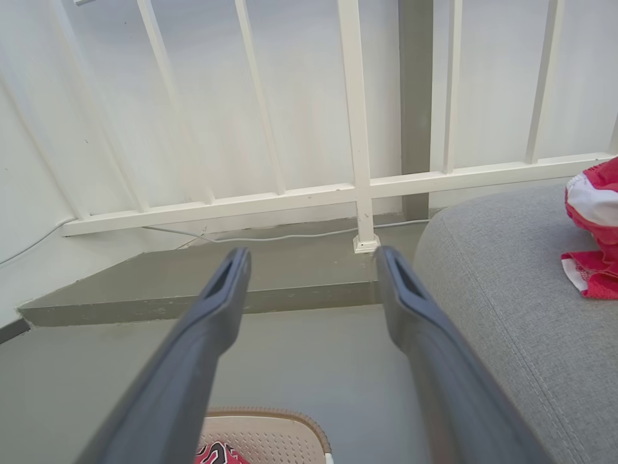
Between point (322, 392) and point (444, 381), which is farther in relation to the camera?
point (322, 392)

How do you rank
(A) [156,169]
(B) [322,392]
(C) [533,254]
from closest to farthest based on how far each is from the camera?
(C) [533,254] < (B) [322,392] < (A) [156,169]

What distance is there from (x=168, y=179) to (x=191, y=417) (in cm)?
107.9

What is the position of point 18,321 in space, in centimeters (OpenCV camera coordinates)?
(-85.2, 26.5, 87.8)

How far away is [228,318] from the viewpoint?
8.4cm

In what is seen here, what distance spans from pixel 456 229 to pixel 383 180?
1.217 ft

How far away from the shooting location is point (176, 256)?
39.20 inches

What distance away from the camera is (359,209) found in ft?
2.630

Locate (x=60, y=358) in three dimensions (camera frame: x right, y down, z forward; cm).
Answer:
(-64.1, 32.7, 77.9)

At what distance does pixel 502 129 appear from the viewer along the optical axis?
860mm

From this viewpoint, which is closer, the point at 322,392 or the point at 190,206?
the point at 322,392

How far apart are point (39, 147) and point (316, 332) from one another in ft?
2.747

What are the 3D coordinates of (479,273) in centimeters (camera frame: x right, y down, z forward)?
(18.9, 4.6, 35.0)

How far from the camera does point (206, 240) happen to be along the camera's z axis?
3.444ft

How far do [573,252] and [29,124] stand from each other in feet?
3.569

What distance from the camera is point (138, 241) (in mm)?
1033

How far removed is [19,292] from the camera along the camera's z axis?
2.817 ft

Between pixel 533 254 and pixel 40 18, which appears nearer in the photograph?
pixel 533 254

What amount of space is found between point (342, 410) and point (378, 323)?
0.218m

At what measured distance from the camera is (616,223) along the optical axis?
0.795 feet

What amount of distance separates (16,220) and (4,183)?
101 mm

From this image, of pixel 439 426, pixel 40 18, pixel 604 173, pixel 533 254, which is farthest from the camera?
pixel 40 18

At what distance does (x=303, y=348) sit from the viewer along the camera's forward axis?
2.290ft
